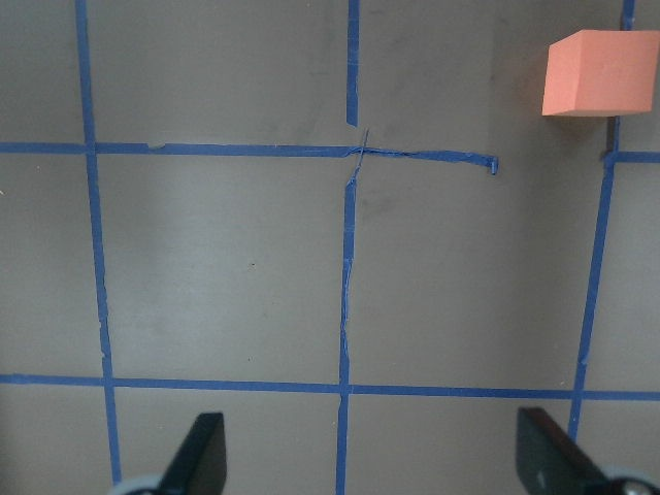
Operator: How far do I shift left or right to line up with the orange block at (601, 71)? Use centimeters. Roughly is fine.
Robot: Right 19 centimeters
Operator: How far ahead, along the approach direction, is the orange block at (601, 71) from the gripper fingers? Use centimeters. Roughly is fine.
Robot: 23 centimeters
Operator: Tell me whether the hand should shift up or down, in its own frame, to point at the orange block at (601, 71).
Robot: Up
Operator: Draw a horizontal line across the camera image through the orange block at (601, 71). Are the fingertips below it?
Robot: Yes
